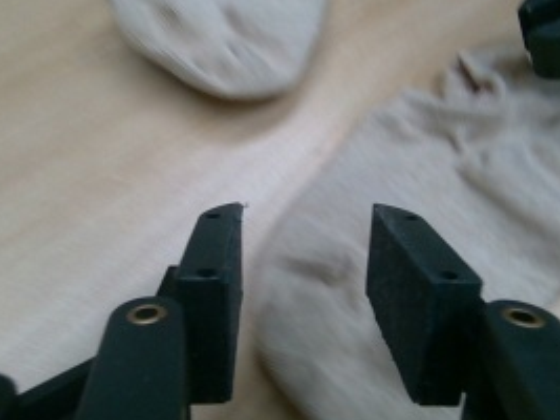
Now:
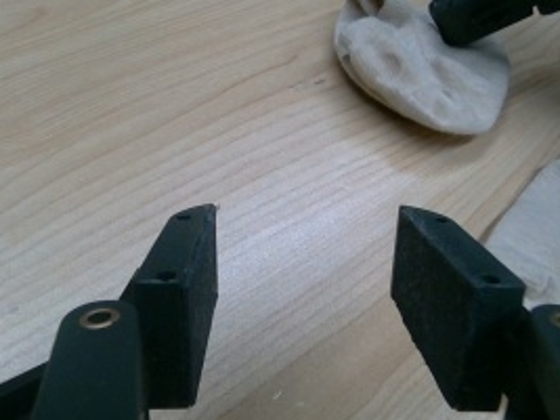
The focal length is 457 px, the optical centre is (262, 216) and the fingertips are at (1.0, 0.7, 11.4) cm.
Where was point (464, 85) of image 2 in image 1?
[262, 33]
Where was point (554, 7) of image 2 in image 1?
out of view
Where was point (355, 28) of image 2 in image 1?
out of view
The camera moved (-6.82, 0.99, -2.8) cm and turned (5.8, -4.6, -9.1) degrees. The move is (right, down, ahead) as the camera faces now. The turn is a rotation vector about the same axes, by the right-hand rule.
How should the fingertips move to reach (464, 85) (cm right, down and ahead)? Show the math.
Match in image 1: (262, 33)
Lens distortion: small
Without the rotation = (262, 33) rotated by (-5.8, 4.6, 9.1) degrees = (323, 89)
Disparity in x = 323 − 464 = -141 px
Pixels from centre = 323 − 262 = 61 px
Depth = (focal length × move right − pixels from centre × move ahead) / disparity = (457 × (-6.82) − 61 × (-2.8)) / (-141) = (-3116.74 − (-170.8)) / (-141) = -2945.94 / (-141) = 20.9 cm
Right of the camera = (x − centre x) × depth / focal length = (464 − 262) × 20.9 / 457 = 9.2 cm
Down from the camera = (y − centre y) × depth / focal length = (85 − 216) × 20.9 / 457 = -6.0 cm
From the fingertips = (right, down, depth) − fingertips = (9.2, -6.0, 20.9) − (1.0, 0.7, 11.4) = (8.2, -6.7, 9.5) cm
Between the fingers? no
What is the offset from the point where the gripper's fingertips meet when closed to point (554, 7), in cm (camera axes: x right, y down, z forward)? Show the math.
Match in image 1: out of view, so can't triangulate
Depth by eye ≈ 19.3 cm
Right of the camera ≈ 12.5 cm
Down from the camera ≈ -8.9 cm
From the fingertips = (right, down, depth) − fingertips = (12.5, -8.9, 19.3) − (1.0, 0.7, 11.4) = (11.5, -9.6, 7.9) cm
Between the fingers? no
